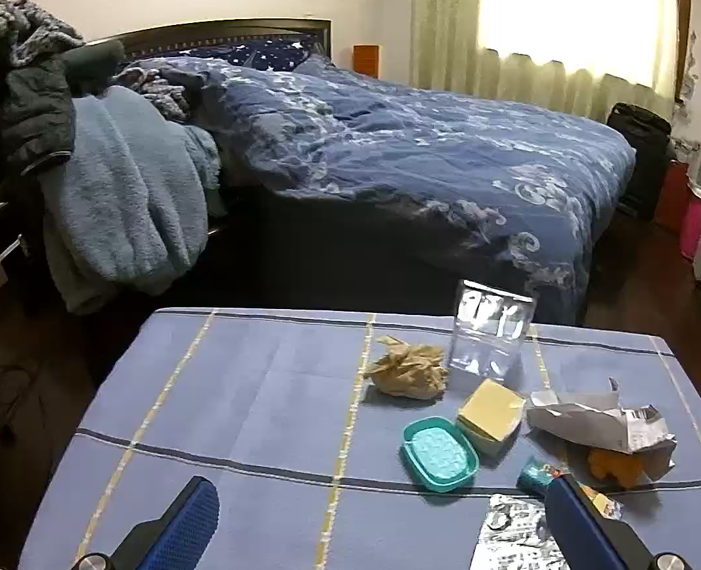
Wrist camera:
<question>Locate a blue tablecloth and estimate the distance from the camera (metres).</question>
<answer>(255,413), 0.282 m</answer>
